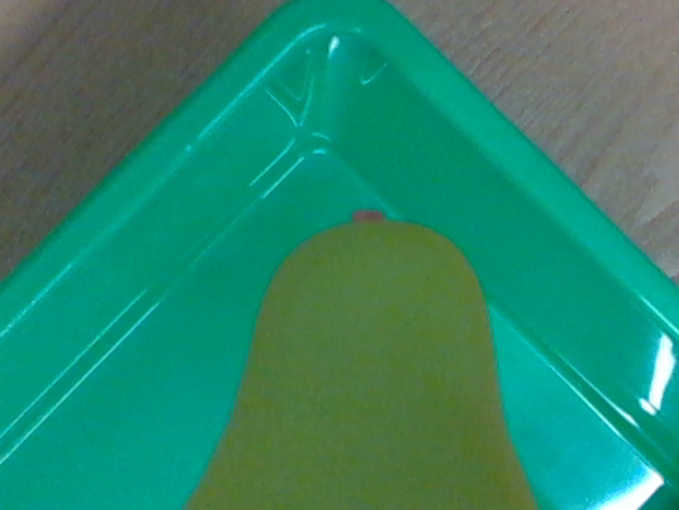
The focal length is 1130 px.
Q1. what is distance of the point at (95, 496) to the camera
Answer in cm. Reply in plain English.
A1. Looks like 42.6 centimeters.

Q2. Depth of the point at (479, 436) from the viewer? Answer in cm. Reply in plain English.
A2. Roughly 13.9 centimeters from the viewpoint.

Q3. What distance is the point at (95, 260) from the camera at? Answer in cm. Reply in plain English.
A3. 30.5 centimeters or so.

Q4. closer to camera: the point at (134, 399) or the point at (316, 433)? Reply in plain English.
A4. Going with the point at (316, 433).

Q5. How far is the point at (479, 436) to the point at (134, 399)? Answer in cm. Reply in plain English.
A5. The distance is about 30.2 centimeters.

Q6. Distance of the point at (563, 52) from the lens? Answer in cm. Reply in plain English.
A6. Looks like 43.1 centimeters.

